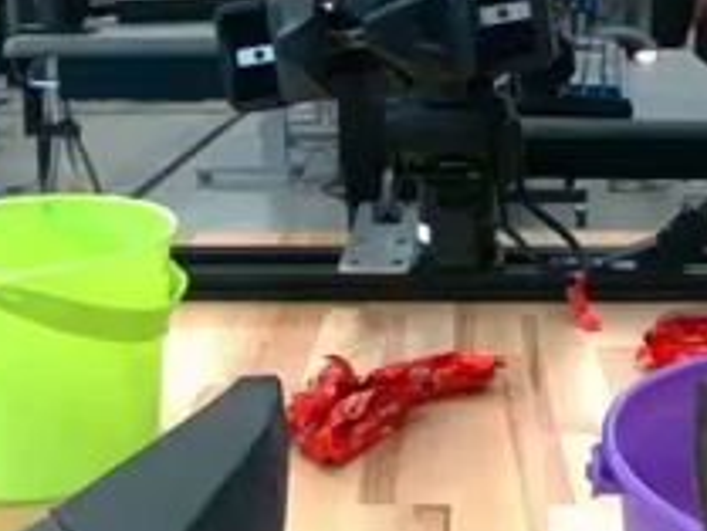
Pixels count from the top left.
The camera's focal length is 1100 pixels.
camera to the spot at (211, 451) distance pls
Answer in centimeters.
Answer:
approx. 8.7 cm
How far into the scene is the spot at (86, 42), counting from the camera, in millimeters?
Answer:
approx. 1137 mm
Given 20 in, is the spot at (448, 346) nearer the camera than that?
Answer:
nope
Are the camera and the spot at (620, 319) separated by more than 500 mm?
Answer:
yep
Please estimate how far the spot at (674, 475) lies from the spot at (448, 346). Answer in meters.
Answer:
approx. 0.339 m
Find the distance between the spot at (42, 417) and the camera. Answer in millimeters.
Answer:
approx. 496 mm
